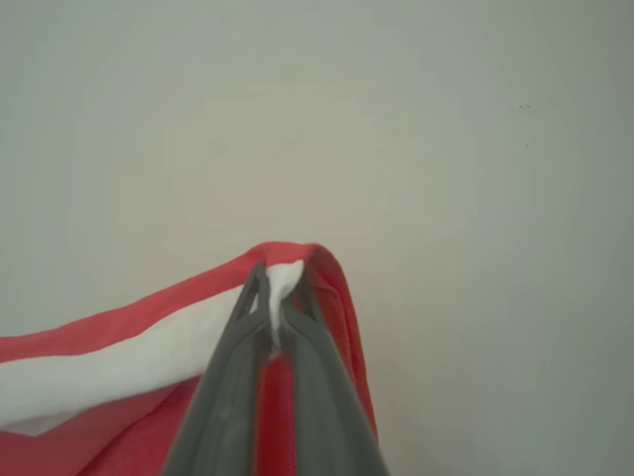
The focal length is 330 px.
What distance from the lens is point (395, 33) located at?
0.864 ft

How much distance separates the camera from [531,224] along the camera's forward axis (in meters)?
0.25

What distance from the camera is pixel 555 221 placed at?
0.25 metres

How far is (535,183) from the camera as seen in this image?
0.841ft

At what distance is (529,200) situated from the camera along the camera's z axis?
0.25 m

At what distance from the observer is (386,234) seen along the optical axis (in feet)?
0.88
